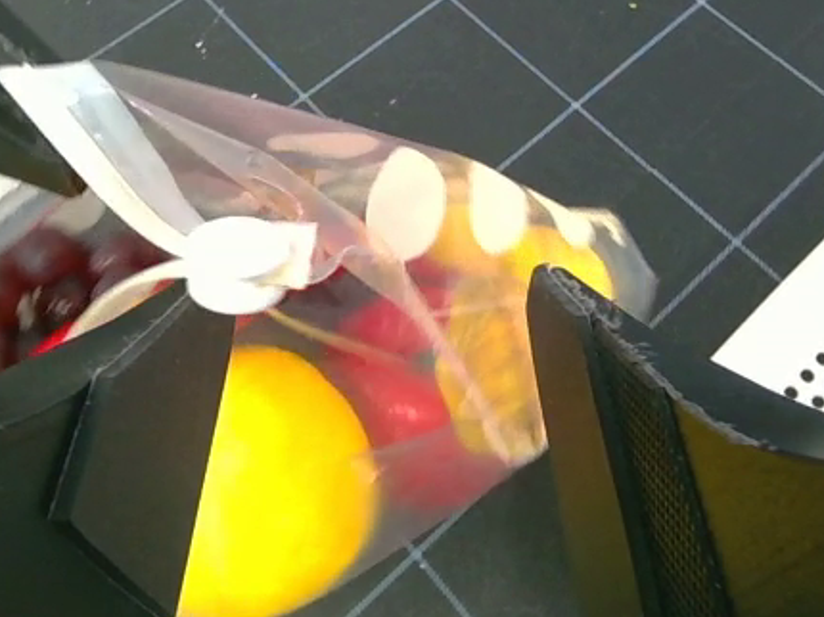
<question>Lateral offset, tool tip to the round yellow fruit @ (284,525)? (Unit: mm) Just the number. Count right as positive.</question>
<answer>-26</answer>
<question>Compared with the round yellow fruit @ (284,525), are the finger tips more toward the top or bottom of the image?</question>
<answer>top</answer>
